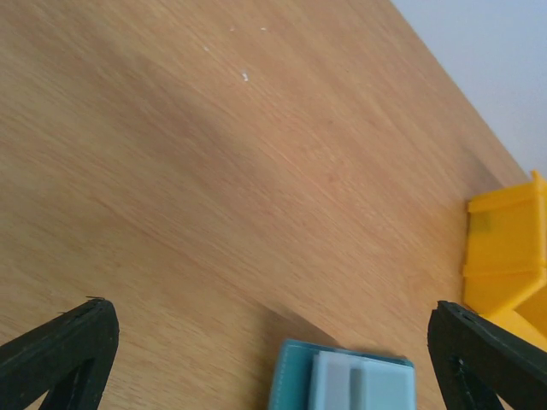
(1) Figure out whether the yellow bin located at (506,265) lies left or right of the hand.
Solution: right
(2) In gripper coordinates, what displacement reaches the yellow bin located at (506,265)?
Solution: 9.2 inches right; 5.1 inches down; 8.1 inches forward
